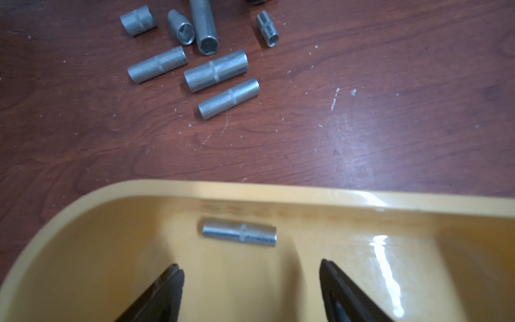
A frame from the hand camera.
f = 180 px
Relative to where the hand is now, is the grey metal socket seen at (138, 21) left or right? Left
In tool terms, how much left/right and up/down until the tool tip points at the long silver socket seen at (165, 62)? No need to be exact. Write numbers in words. Three inches left and four inches up
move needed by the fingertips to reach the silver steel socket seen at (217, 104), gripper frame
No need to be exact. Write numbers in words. One inch left, three inches up and three inches forward
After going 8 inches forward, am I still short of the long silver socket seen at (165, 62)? Nope
